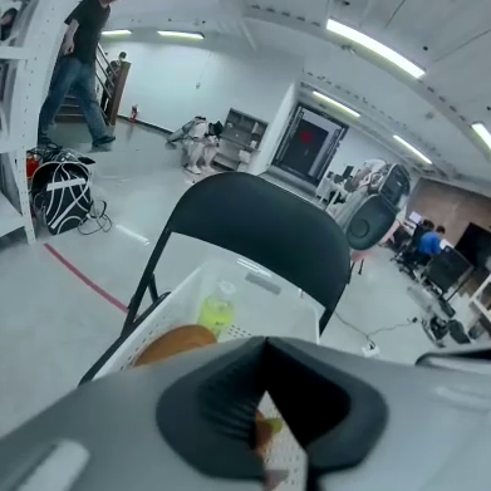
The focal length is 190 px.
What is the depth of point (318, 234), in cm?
41.7
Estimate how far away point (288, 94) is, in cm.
334.6
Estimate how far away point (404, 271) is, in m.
3.402
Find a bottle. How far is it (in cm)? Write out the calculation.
Position in the image: (219, 307)
Opposite edges: (207, 297), (233, 318)
Size in the image = √((233 - 207)² + (318 - 297)²) = 33 px
Real size ≈ 5.9 cm
Depth = focal length × real size / size in the image = 190 × 5.9 / 33 = 34.0 cm
